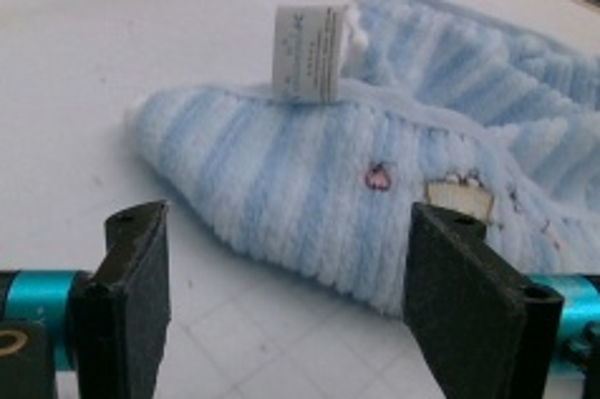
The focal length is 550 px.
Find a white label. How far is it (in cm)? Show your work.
Position in the image: (306, 23)
Edge pixels: (304, 102), (310, 6)
Size in the image = sqrt((310 - 304)**2 + (102 - 6)**2) = 96 px
True size ~ 3.5 cm
Distance from the camera = focal length * true size / size in the image = 550 * 3.5 / 96 = 20.1 cm
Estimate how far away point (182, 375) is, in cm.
15.6
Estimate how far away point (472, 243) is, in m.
0.09
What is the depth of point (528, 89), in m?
0.28
